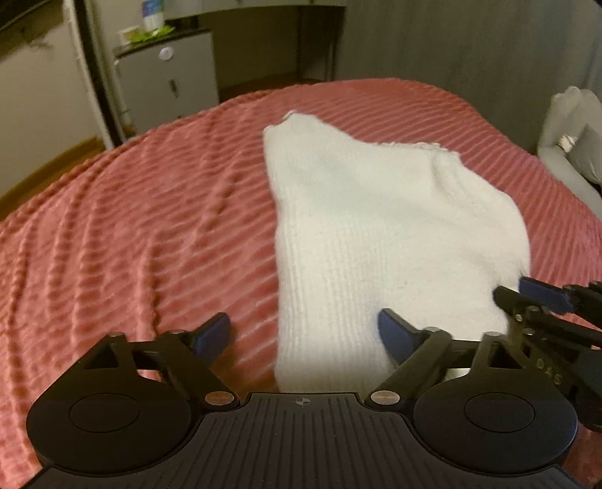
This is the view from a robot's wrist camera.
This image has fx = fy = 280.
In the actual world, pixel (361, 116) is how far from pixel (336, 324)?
~293 mm

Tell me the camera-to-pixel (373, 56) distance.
~1116 mm

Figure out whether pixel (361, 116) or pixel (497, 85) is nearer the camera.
Pixel (361, 116)

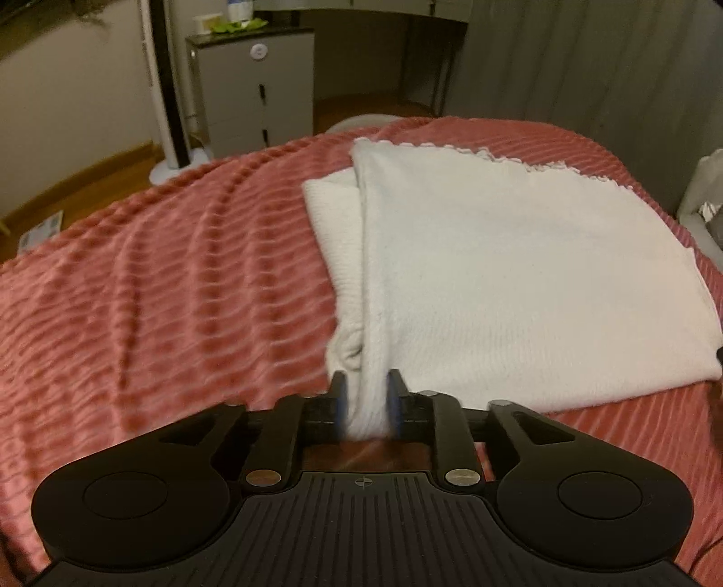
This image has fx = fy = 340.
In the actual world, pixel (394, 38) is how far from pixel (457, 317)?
~1749 mm

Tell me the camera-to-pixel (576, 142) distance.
~426 mm

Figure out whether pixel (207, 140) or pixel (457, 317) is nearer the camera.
Pixel (457, 317)

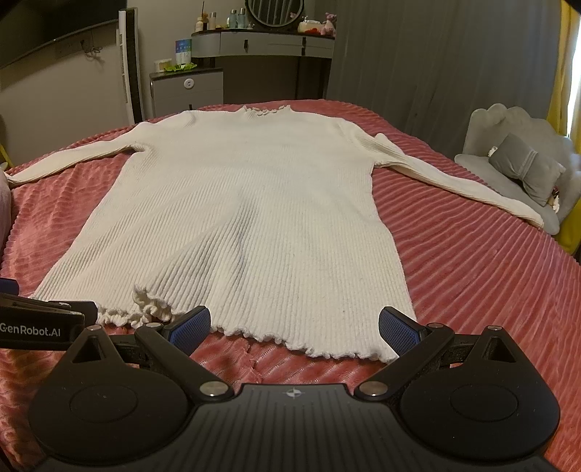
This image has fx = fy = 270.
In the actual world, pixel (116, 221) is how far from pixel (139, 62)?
~1440 mm

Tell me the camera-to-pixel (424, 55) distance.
~957 mm

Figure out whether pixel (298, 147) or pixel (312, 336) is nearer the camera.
Pixel (312, 336)

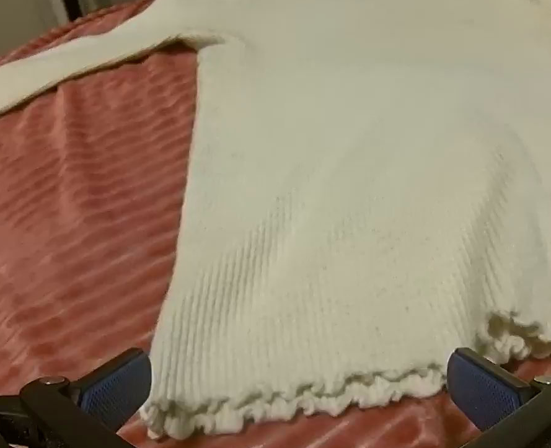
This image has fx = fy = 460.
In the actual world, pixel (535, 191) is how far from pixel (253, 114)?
~180 mm

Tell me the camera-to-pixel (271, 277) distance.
~215 mm

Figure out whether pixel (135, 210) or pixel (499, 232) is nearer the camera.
Pixel (499, 232)

